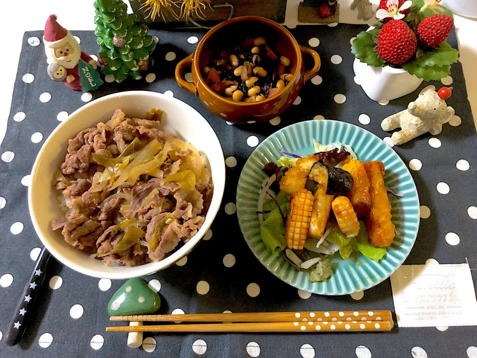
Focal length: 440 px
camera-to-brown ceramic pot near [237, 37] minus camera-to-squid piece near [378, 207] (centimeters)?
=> 6.4 centimetres
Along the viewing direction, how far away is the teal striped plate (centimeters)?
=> 39.9 centimetres
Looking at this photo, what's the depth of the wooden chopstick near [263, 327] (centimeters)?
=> 35.2 centimetres
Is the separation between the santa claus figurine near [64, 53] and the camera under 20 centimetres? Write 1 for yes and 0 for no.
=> 0
